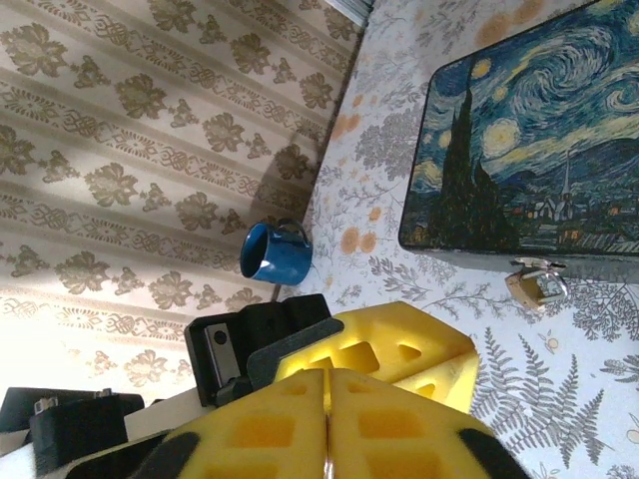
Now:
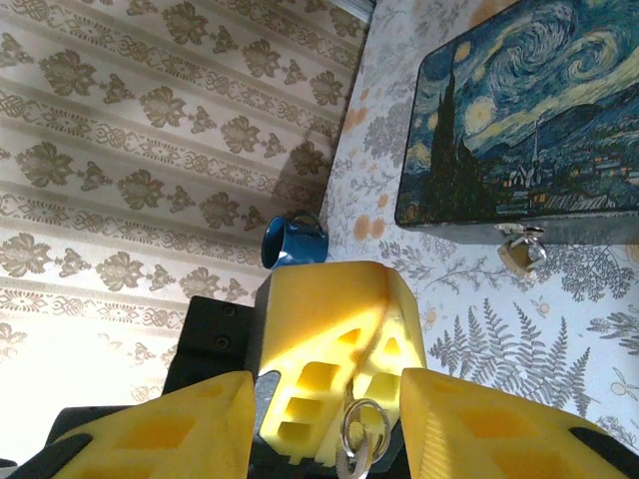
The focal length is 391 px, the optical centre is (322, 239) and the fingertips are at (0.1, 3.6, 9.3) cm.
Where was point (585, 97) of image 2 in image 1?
[627, 131]
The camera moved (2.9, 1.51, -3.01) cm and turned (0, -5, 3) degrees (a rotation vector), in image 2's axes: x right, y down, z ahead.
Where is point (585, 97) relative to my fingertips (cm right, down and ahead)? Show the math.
In image 1: (627, 131)
Lens distortion: small
Without the rotation = (627, 131) rotated by (0, 5, -3) degrees = (679, 105)
Shift in x = 679 − 585 = 94 px
Pixels from centre = 679 − 322 = 357 px
Depth = (focal length × move right − pixels from centre × move ahead) ÷ shift = (391 × 2.9 − 357 × (-3.01)) ÷ 94 = (1133.9 − (-1074.57)) ÷ 94 = 2208.47 ÷ 94 = 23.5 cm
Right of the camera ≈ 16.1 cm
Down from the camera ≈ -8.6 cm
Offset = (right, down, depth) − fingertips = (16.1, -8.6, 23.5) − (0.1, 3.6, 9.3) = (16.0, -12.2, 14.2) cm
Between the fingers? no
